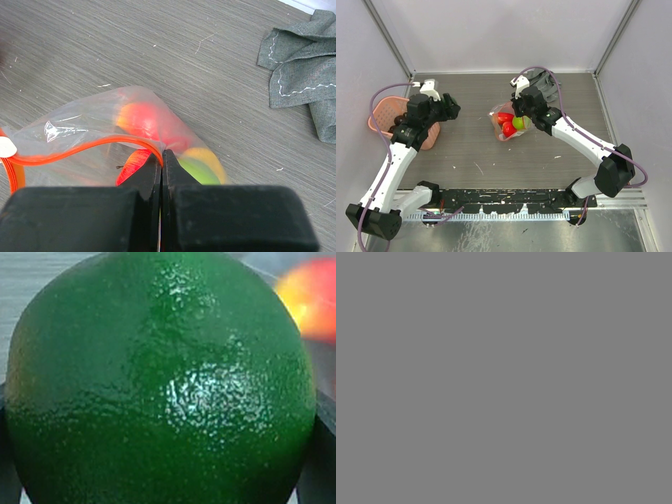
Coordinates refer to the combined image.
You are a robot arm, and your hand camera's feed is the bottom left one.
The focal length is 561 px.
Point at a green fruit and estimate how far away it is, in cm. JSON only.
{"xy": [160, 402], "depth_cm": 10.0}
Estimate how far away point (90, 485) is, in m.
0.10
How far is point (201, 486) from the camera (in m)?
0.10
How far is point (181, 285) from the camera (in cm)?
10.7
